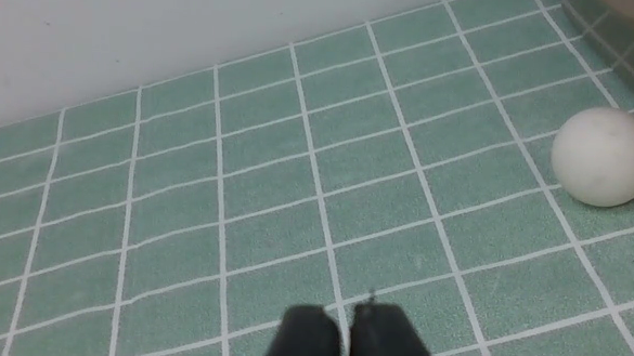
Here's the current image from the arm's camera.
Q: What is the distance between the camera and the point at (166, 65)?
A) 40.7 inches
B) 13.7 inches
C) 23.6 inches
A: C
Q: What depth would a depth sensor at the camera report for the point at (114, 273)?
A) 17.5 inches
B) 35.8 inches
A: A
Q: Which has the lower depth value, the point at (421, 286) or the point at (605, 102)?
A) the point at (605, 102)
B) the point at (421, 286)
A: B
